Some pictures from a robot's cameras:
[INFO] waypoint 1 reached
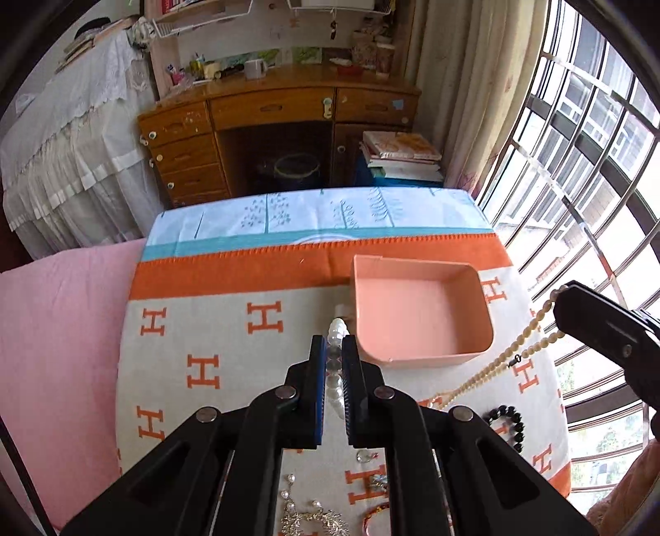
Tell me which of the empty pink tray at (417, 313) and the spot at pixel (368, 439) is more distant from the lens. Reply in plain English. Out of the empty pink tray at (417, 313) and the spot at pixel (368, 439), the one further from the camera is the empty pink tray at (417, 313).
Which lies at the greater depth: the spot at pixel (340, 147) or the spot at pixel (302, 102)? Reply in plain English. Of the two, the spot at pixel (340, 147) and the spot at pixel (302, 102), the farther is the spot at pixel (340, 147).
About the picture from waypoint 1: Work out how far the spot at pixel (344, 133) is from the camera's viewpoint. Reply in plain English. The picture puts the spot at pixel (344, 133) at a depth of 36.6 inches.
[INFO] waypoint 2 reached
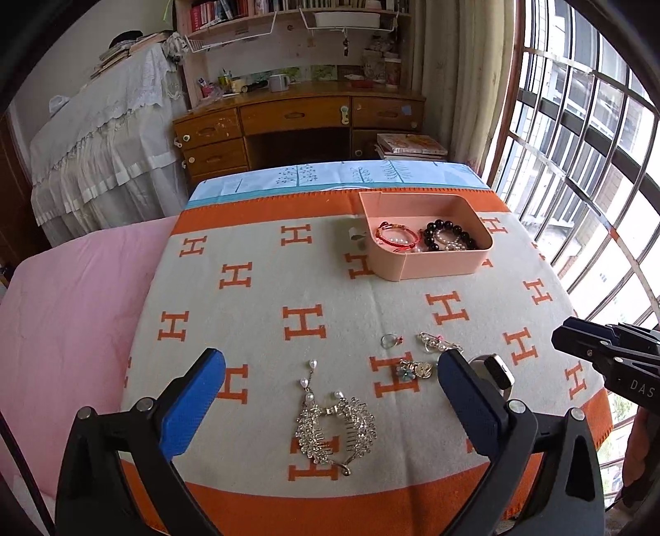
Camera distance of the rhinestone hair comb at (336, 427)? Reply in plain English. The distance between the lens and the rhinestone hair comb at (336, 427) is 8.3 inches.
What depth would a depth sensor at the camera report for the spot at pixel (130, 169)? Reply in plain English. Measured from the camera, the spot at pixel (130, 169) is 35.7 inches away.
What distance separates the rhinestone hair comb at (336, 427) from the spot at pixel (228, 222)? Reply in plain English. The segment joining the rhinestone hair comb at (336, 427) and the spot at pixel (228, 222) has a length of 14.0 inches.
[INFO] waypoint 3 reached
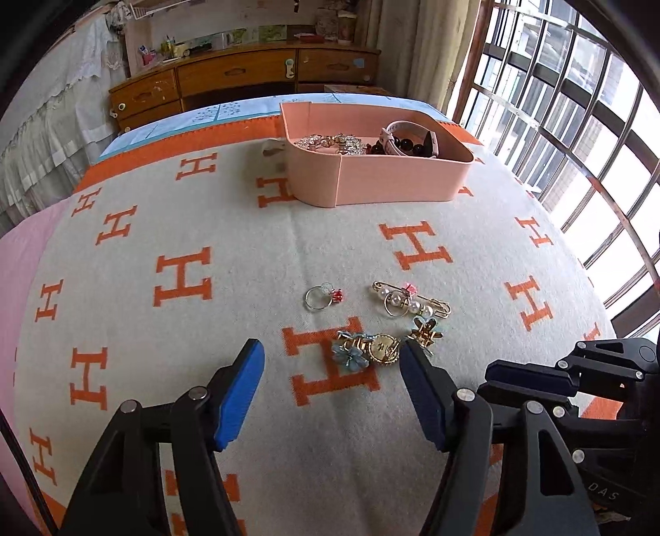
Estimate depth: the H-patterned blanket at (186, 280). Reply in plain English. The distance from the camera to the H-patterned blanket at (186, 280) is 6.1 inches.
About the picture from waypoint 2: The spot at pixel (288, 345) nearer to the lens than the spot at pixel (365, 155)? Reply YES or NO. YES.
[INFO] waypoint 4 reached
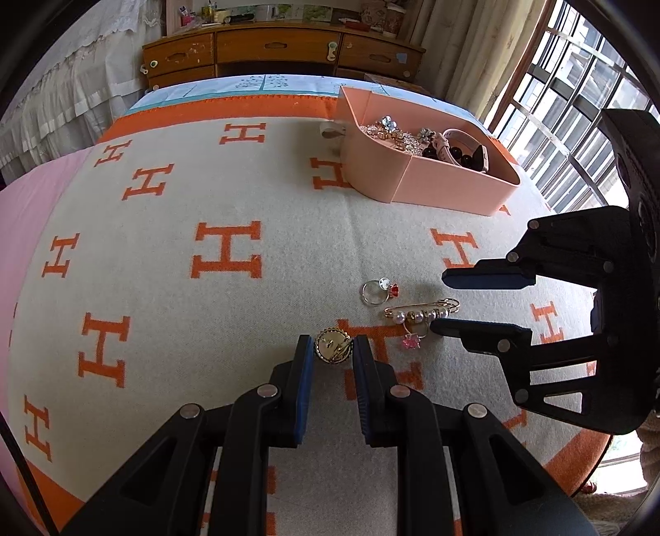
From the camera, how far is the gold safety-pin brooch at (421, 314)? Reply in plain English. From the viewpoint of this photo, the gold safety-pin brooch at (421, 314) is 5.7 inches away.
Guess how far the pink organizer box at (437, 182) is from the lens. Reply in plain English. The depth of the pink organizer box at (437, 182) is 6.9 inches.
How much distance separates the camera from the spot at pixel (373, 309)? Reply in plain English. From where the picture was taken, the spot at pixel (373, 309) is about 5.8 inches away.
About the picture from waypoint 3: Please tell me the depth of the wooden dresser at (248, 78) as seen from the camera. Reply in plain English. The wooden dresser at (248, 78) appears at a camera distance of 29.3 inches.
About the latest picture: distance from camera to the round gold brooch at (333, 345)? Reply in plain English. As far as I can tell, the round gold brooch at (333, 345) is 5.0 inches from the camera.
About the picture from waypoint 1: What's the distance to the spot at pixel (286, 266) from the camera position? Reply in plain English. The estimated depth of the spot at pixel (286, 266) from the camera is 14.2 inches.
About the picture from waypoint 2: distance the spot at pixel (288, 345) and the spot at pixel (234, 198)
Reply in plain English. Measured in 3D, the distance from the spot at pixel (288, 345) to the spot at pixel (234, 198) is 13.0 inches.
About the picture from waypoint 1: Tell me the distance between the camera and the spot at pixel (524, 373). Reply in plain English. Along the camera's viewing axis, the spot at pixel (524, 373) is 10.8 inches out.
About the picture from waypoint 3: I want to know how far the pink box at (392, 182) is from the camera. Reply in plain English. The picture puts the pink box at (392, 182) at a depth of 7.5 inches.
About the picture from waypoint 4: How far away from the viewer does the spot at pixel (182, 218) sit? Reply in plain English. As far as I can tell, the spot at pixel (182, 218) is 6.3 inches from the camera.
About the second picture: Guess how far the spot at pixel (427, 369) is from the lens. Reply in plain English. The spot at pixel (427, 369) sits 9.3 inches from the camera.
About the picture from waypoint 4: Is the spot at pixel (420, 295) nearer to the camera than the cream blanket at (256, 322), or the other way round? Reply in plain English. Comparing the cream blanket at (256, 322) and the spot at pixel (420, 295), the smaller distance from the camera belongs to the cream blanket at (256, 322).
